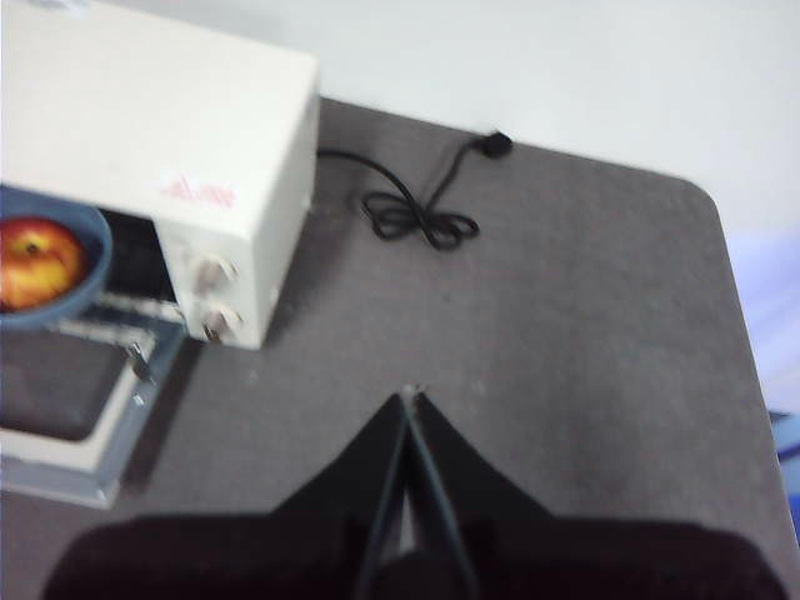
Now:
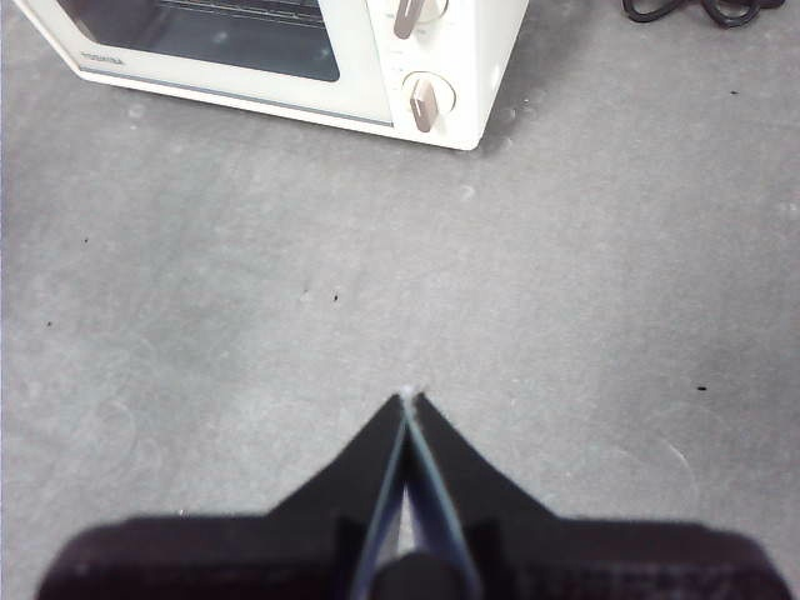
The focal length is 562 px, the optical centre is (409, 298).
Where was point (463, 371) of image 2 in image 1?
hidden
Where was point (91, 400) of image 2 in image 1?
out of view
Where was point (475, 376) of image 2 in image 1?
hidden
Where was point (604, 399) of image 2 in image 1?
hidden
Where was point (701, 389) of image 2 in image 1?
hidden
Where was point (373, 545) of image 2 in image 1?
on the gripper
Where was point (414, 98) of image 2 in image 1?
[208, 323]
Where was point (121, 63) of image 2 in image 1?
out of view
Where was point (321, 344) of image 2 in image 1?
hidden
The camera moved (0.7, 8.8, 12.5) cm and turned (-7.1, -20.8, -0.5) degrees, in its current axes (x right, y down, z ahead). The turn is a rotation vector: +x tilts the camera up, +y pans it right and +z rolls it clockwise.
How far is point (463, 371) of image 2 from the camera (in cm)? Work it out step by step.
Same point in image 1: hidden, so can't triangulate
Depth by eye ≈ 37.3 cm
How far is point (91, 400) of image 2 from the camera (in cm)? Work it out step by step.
Same point in image 1: out of view, so can't triangulate
Depth by eye ≈ 39.4 cm
